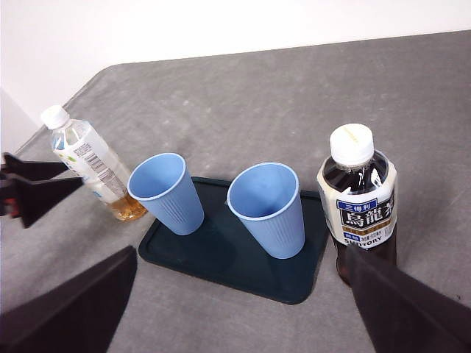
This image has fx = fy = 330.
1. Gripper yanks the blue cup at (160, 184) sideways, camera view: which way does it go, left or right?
right
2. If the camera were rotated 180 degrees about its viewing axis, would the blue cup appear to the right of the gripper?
yes
